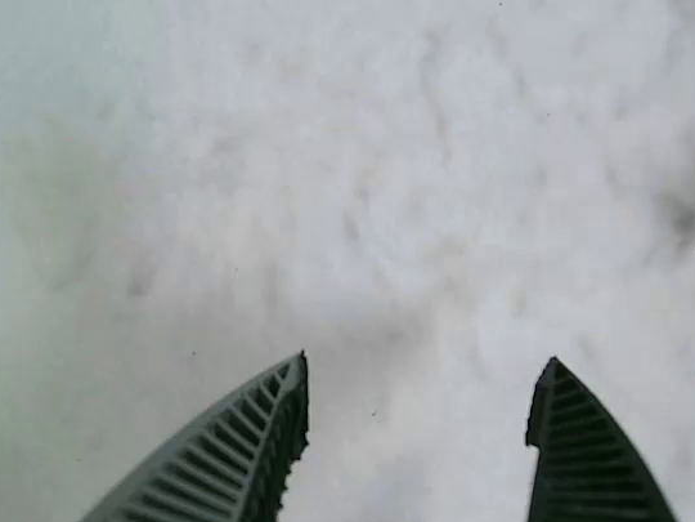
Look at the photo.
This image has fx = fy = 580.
the camera and pixel (x=70, y=410) more than 0.3 metres apart?
No.
How far into the scene is pixel (x=319, y=422), counting from the camera?
0.165 metres.
What is the distance between pixel (x=319, y=422) and pixel (x=130, y=85), measured point to point?
0.125 metres.
What is the distance between the camera and pixel (x=116, y=94)?
0.194 metres.
Pixel (x=547, y=23) — depth?
0.171 metres.
If I'm looking through this camera, how far away is pixel (x=596, y=273)?
0.158 metres.
What's the z-distance of pixel (x=130, y=85) from the camera?
0.193 metres.
is pixel (x=342, y=114) closer than 0.08 metres to the camera
No.
